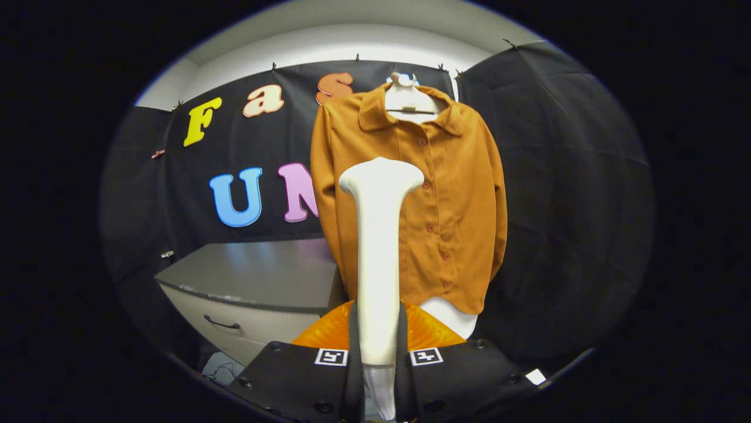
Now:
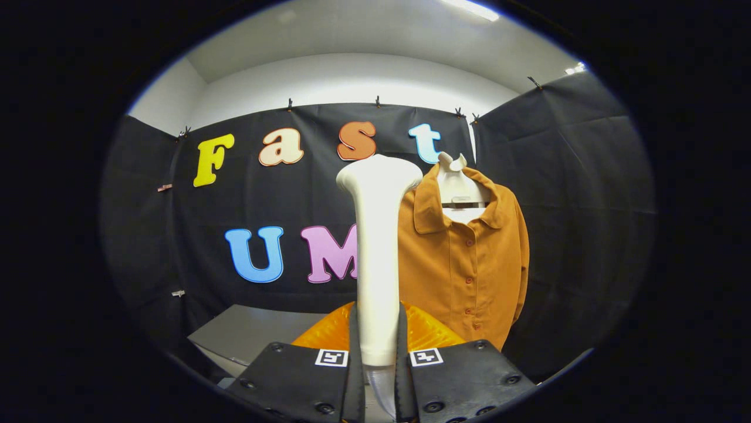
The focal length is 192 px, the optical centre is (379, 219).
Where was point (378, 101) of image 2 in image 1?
[357, 58]
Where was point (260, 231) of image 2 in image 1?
[241, 174]
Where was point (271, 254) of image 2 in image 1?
[251, 194]
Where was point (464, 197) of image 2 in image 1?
[416, 103]
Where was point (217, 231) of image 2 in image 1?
[202, 181]
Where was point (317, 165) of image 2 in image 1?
[296, 111]
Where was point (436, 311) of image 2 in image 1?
hidden
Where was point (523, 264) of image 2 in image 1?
[496, 183]
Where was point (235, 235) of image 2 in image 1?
[218, 181]
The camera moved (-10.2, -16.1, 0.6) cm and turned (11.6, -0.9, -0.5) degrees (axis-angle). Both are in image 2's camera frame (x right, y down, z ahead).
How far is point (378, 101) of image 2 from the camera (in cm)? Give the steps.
Same point in image 1: (357, 58)
Lens distortion: too large to triangulate
Estimated depth ≈ 97.3 cm
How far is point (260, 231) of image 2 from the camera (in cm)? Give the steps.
Same point in image 1: (241, 174)
Lens distortion: too large to triangulate
Estimated depth ≈ 76.7 cm
